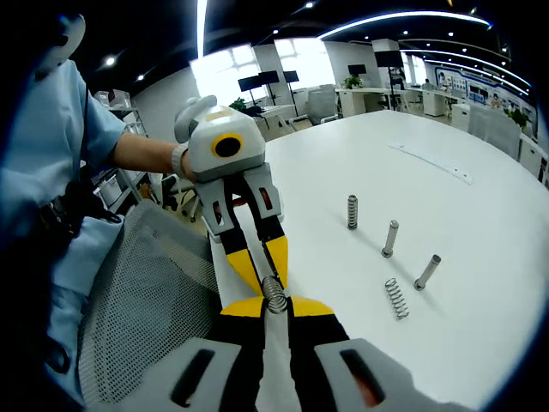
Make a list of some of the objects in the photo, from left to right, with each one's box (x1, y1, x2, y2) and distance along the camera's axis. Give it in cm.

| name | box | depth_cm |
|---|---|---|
| black monitor | [238, 76, 262, 92] | 338.1 |
| black monitor | [258, 70, 280, 85] | 349.4 |
| black monitor | [284, 70, 299, 83] | 363.1 |
| gray mesh chair | [289, 85, 339, 131] | 219.0 |
| white desk | [336, 88, 407, 118] | 290.3 |
| green potted plant | [344, 75, 362, 89] | 302.7 |
| metal pin | [347, 195, 358, 230] | 24.4 |
| black monitor | [348, 64, 366, 76] | 365.0 |
| metal pin | [382, 220, 399, 258] | 21.4 |

